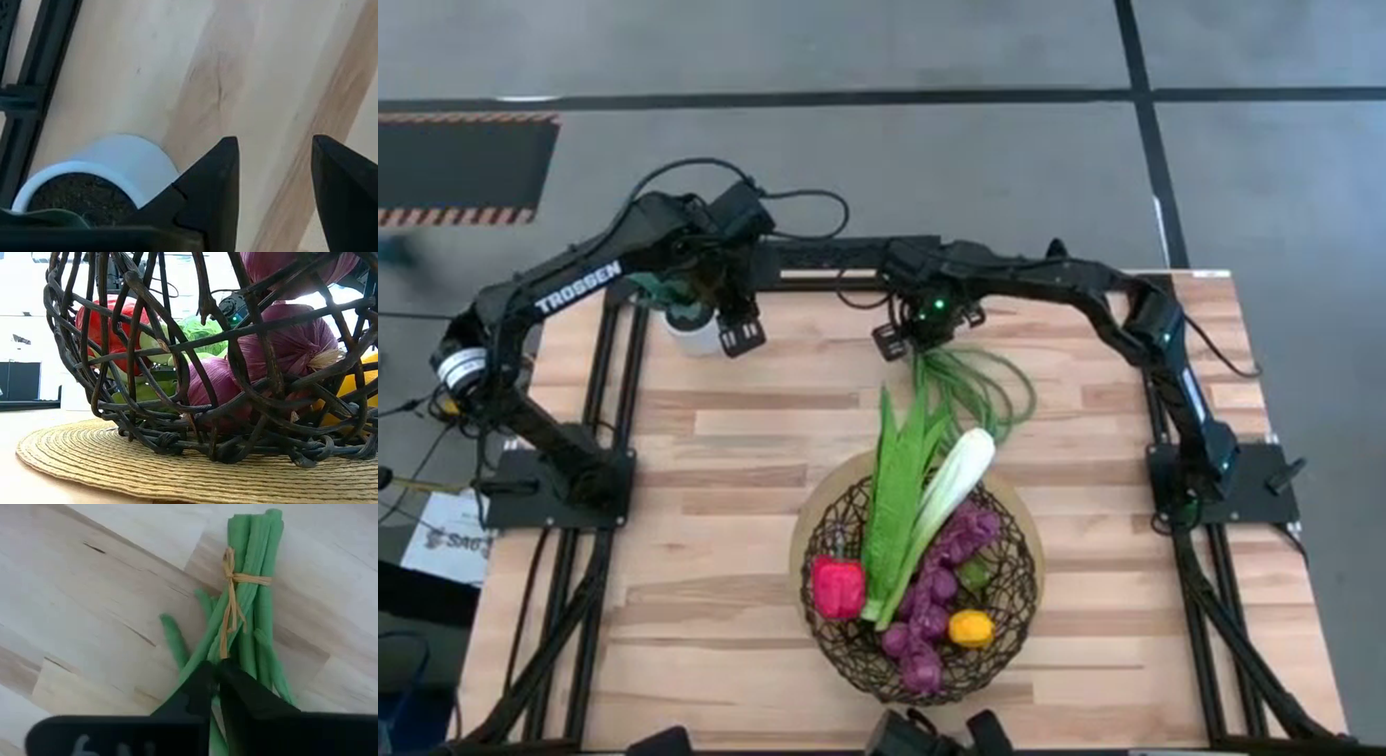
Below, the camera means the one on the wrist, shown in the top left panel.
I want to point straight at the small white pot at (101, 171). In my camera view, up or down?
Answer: down
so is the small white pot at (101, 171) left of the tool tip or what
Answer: yes
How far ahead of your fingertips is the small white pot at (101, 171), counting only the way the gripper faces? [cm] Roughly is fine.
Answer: about 11 centimetres
